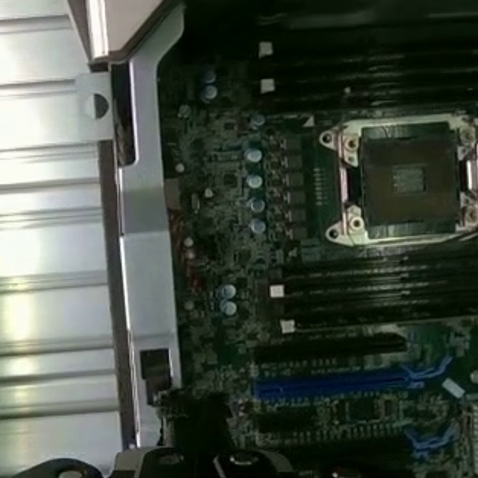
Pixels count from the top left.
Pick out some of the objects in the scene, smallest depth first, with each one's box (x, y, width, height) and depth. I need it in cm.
blue plastic part: [403, 423, 57, 35]; 34.5 cm
blue plastic part: [253, 356, 199, 44]; 34.8 cm

